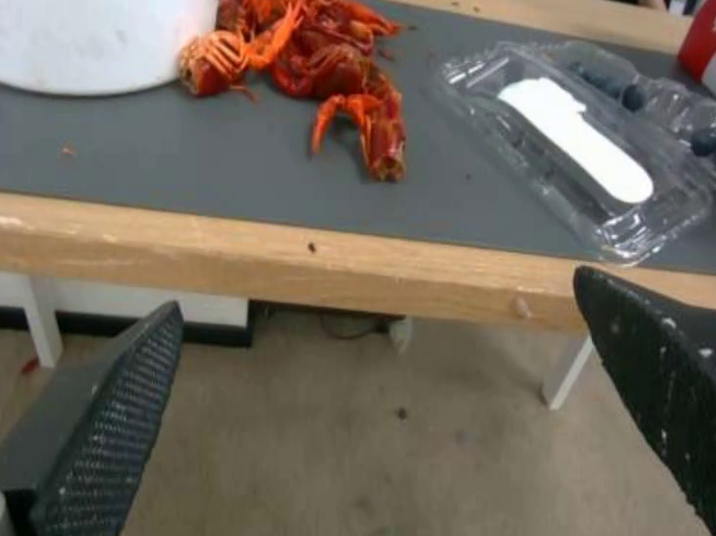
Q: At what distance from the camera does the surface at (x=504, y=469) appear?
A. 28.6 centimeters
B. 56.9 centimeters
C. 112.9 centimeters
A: C
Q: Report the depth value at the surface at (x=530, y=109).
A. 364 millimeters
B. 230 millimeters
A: A
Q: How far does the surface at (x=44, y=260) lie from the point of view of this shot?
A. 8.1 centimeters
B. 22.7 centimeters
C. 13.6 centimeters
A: B
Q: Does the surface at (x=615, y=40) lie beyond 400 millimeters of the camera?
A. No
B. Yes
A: B
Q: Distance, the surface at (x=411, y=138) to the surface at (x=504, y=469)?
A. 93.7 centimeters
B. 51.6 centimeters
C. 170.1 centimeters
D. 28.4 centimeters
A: A
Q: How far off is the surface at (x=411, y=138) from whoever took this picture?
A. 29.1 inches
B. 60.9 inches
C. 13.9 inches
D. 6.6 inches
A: C
